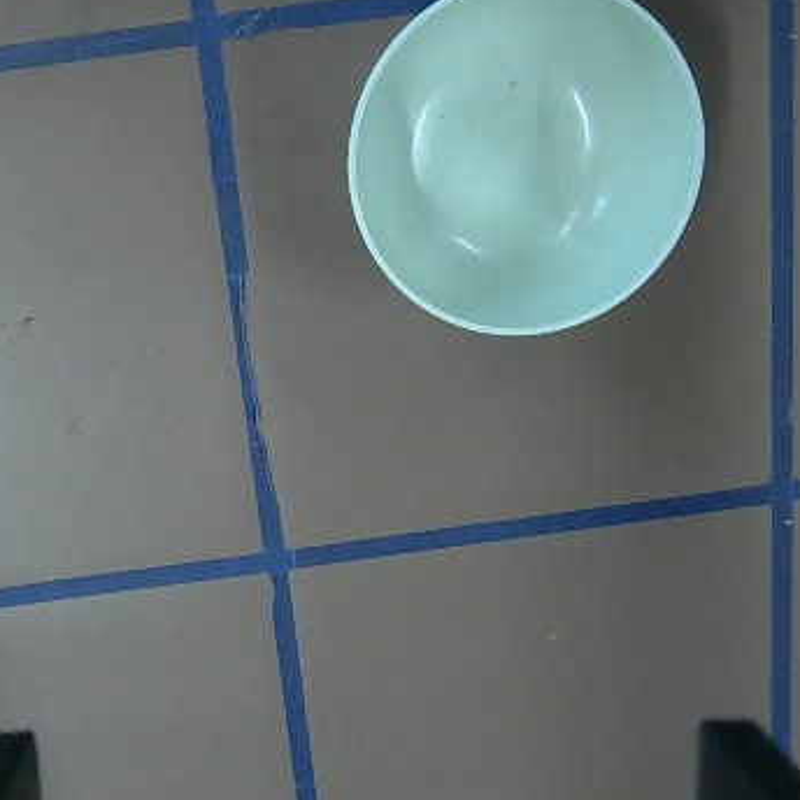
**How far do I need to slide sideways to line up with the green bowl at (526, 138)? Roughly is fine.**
Maybe 9 cm right.

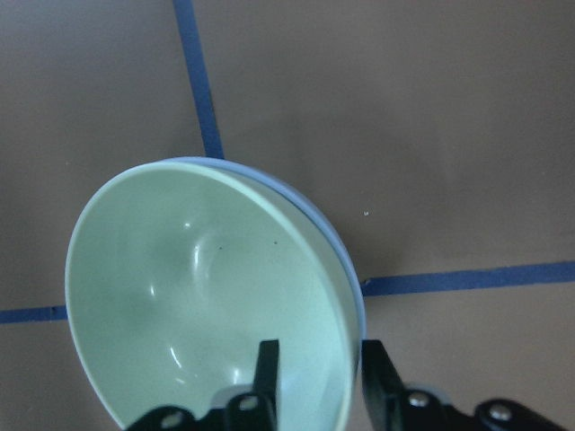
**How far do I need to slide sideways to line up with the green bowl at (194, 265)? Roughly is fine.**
Maybe 6 cm left.

